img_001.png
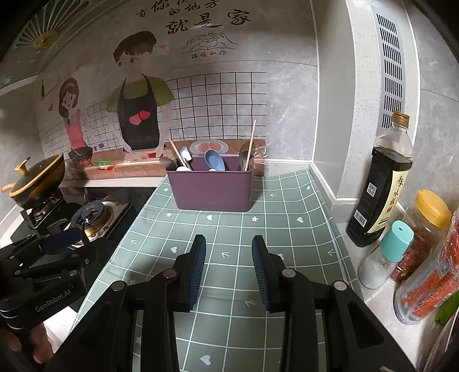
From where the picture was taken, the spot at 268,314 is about 20 centimeters away.
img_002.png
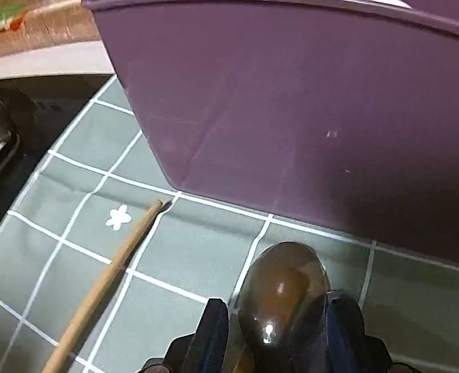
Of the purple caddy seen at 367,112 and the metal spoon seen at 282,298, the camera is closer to the purple caddy.
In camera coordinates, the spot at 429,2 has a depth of 11 centimeters.
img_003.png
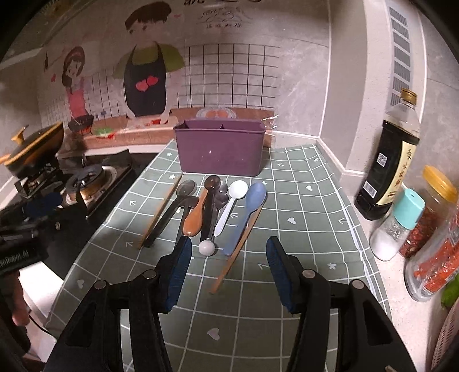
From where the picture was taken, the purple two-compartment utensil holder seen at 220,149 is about 35 centimeters away.
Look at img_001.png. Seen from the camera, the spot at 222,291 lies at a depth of 24 centimeters.
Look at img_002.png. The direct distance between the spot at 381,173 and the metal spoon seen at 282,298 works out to 6 centimeters.
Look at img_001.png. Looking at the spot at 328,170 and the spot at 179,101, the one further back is the spot at 179,101.
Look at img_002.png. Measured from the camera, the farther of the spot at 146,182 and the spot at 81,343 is the spot at 146,182.
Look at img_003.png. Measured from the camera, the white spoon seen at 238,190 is 33 centimeters away.
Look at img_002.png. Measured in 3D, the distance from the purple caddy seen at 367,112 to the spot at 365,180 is 3 centimeters.
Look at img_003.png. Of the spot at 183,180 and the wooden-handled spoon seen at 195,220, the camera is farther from the spot at 183,180.
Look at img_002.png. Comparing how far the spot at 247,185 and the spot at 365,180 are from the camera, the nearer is the spot at 365,180.
